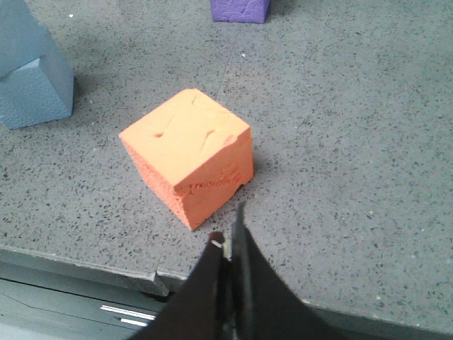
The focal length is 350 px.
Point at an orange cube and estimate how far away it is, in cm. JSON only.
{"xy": [189, 148], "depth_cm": 21.2}
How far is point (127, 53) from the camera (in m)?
0.378
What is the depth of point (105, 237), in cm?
24.9
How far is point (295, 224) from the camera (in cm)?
24.0
